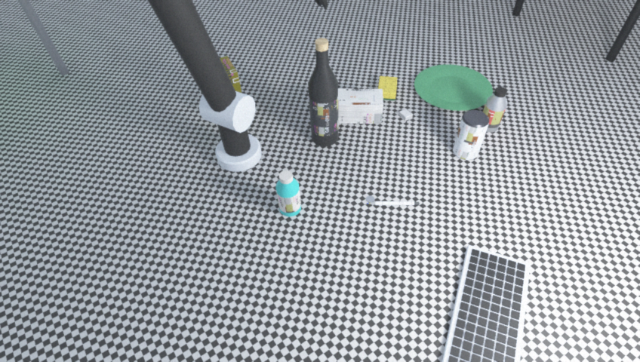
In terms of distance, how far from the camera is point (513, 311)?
2.730ft

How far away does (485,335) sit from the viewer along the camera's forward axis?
806 mm

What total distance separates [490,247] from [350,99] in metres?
0.541

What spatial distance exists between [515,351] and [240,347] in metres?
0.516

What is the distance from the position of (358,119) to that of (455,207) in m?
0.382

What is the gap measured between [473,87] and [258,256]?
0.855 m

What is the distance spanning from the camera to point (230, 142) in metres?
1.079

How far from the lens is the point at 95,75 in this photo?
144.4cm

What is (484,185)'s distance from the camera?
1.067m

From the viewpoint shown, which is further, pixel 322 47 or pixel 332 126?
pixel 332 126

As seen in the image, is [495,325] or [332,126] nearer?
[495,325]

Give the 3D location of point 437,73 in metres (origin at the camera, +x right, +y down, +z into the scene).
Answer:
(0.379, -0.348, 1.370)

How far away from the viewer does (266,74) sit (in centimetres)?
141.6

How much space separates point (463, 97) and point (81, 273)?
1.127m

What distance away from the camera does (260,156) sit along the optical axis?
3.760 ft

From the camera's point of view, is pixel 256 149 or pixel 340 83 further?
pixel 340 83

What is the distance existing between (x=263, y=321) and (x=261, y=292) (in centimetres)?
6.5

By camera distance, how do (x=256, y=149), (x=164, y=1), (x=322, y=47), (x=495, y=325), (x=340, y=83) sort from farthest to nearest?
(x=340, y=83), (x=256, y=149), (x=322, y=47), (x=495, y=325), (x=164, y=1)

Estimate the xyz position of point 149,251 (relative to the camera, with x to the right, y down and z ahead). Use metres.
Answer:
(-0.390, 0.162, 0.973)

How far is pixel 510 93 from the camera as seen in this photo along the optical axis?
130.4cm

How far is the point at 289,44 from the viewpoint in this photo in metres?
1.531

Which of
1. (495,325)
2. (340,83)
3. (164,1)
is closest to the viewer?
(164,1)

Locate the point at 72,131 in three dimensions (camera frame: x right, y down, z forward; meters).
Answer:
(-0.735, -0.147, 1.257)
